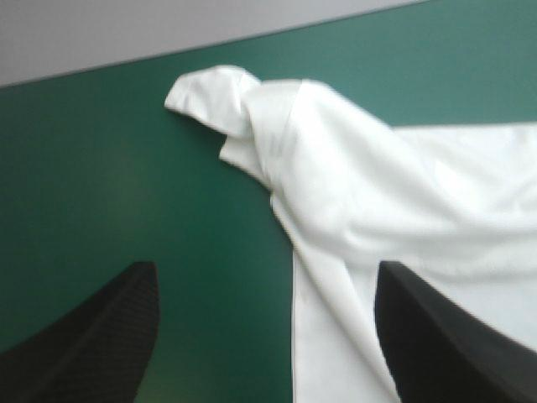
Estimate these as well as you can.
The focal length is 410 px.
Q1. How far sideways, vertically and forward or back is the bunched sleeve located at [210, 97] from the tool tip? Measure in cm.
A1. left by 4.8, up by 1.1, forward by 26.8

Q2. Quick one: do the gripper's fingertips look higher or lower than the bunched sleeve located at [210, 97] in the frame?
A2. lower

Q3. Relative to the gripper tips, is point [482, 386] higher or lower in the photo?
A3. lower

